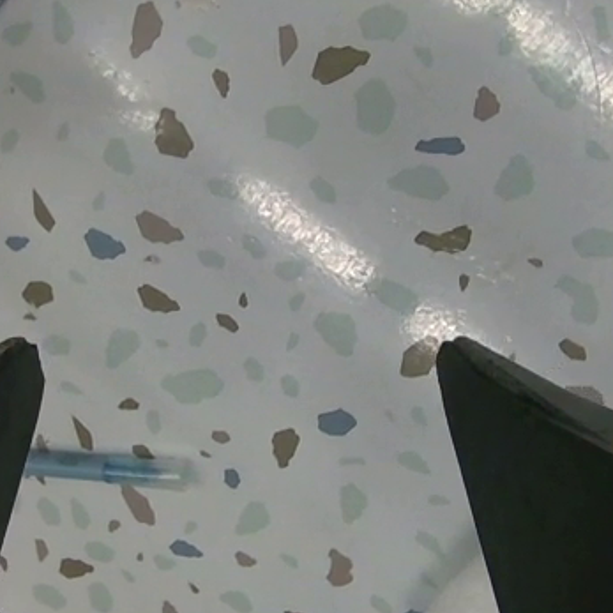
- For alignment with the light blue pen seen at (98, 467), would you move the gripper left or right?
- Left
- Determine the axial distance between the fingertips and the light blue pen seen at (98, 467). In cm, please.
- 5.0 cm
